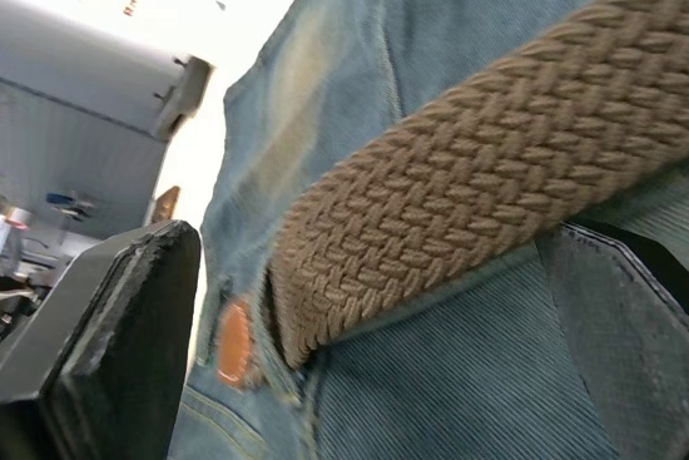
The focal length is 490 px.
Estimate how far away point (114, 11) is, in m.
0.68
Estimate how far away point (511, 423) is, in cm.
9.8
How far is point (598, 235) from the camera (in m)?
0.08
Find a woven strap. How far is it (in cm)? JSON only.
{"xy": [626, 89], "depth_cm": 8.4}
